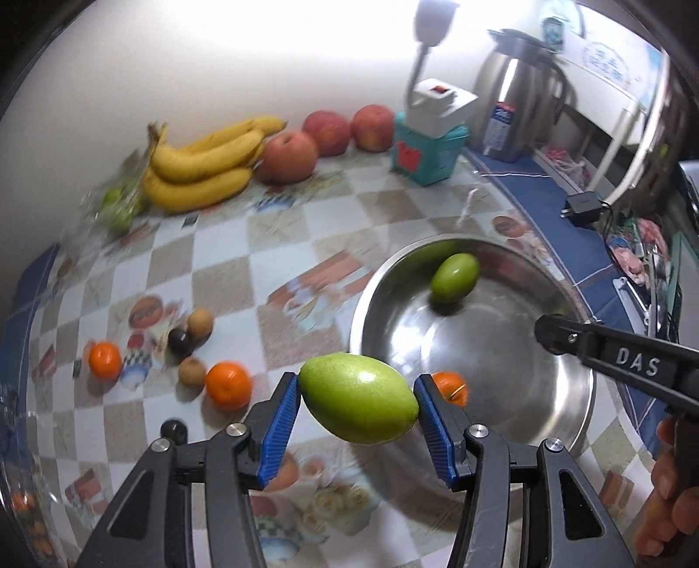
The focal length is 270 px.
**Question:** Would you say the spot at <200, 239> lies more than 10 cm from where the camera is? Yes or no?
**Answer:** Yes.

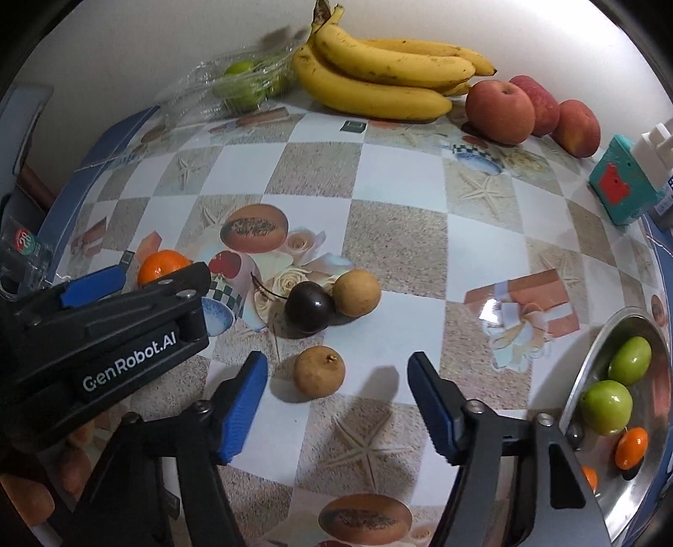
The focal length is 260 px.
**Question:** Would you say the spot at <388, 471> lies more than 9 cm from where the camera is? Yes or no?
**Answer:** Yes.

